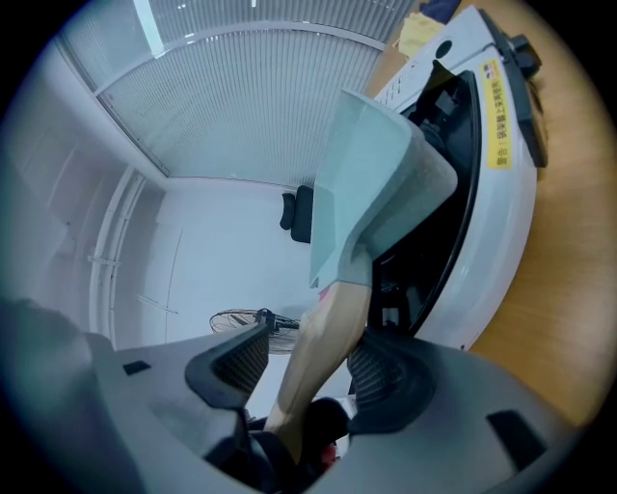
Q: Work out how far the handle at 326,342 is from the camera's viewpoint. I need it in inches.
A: 2.6 in.
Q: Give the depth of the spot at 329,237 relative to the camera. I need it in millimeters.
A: 157 mm.
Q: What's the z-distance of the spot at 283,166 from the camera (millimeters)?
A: 931 mm.
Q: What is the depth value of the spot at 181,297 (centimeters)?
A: 108.9 cm.
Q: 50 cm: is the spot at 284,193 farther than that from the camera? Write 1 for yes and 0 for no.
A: 1
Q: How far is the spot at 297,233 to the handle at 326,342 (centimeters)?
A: 124.4 cm.
